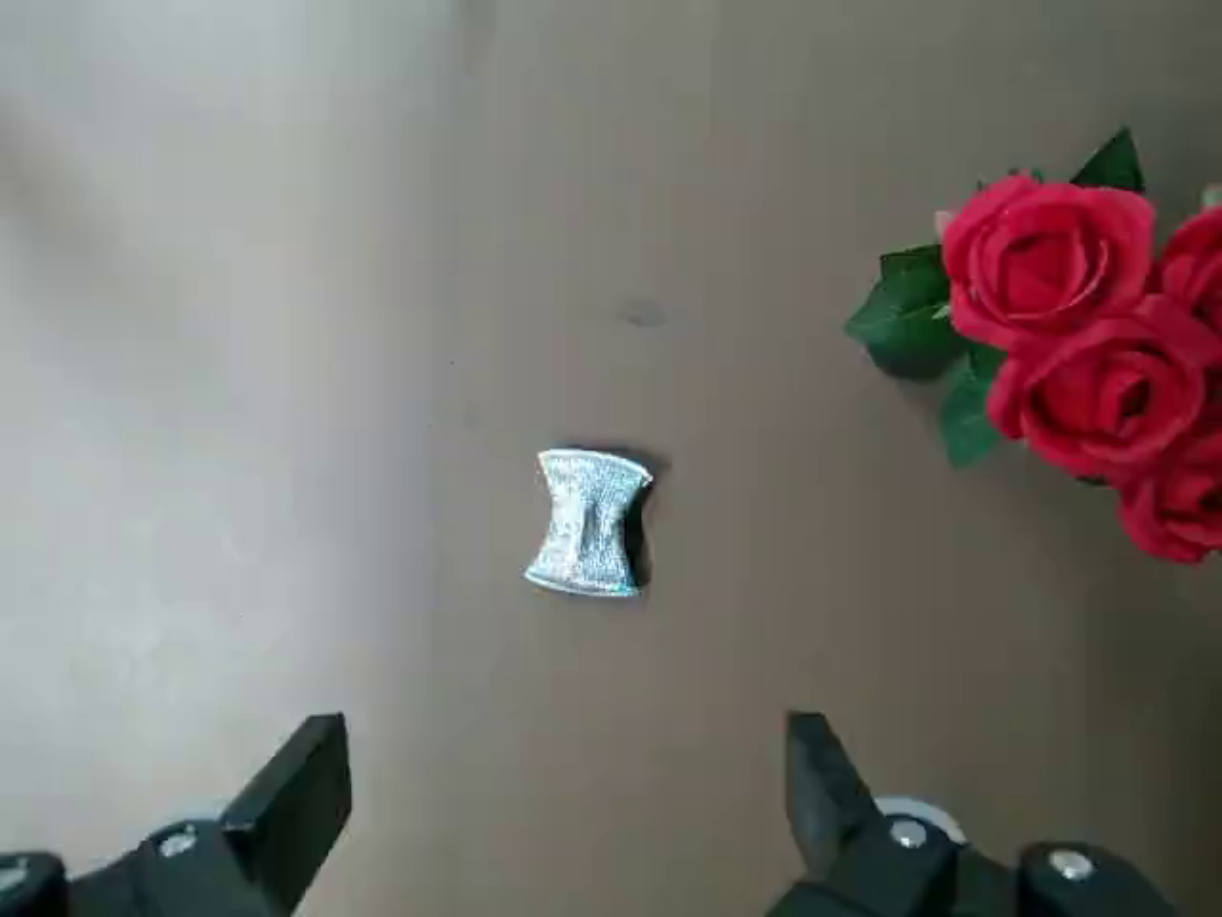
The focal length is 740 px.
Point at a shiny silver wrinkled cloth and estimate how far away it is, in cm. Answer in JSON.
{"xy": [596, 486], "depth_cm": 59.3}
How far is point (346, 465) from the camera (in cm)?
61.8
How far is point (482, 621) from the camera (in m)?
0.628
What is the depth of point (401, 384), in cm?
61.2
